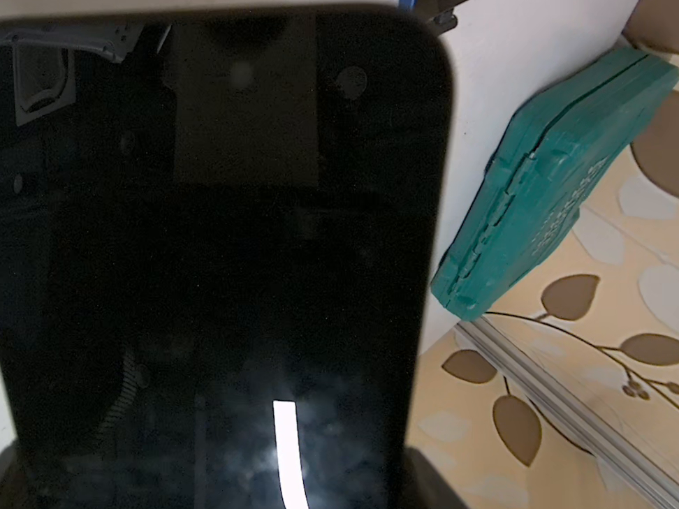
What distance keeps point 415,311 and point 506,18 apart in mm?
286

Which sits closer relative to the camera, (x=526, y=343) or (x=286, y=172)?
(x=286, y=172)

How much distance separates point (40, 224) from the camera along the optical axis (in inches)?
2.52

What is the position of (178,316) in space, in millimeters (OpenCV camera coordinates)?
(-27, 10, 75)

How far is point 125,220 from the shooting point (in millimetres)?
67

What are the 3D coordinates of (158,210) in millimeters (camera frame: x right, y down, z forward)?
(-28, -6, 67)

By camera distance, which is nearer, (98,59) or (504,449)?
(98,59)

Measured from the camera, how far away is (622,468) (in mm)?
846

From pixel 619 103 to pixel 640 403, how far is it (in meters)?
0.490

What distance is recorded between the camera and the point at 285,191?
71 millimetres

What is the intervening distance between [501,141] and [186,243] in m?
0.419

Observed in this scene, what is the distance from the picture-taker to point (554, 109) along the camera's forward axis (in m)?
0.421

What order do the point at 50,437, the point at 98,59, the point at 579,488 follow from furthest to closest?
the point at 579,488
the point at 50,437
the point at 98,59

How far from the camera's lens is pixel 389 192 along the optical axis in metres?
0.074

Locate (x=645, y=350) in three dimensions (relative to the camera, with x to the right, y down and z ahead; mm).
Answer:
(369, 108, 736)

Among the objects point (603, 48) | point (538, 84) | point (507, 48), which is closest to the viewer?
point (507, 48)

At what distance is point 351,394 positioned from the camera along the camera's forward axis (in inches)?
3.45

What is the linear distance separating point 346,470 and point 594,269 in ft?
2.287

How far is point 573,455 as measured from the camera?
863 mm

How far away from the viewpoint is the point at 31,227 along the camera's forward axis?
0.064m

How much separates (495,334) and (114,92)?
2.999 feet
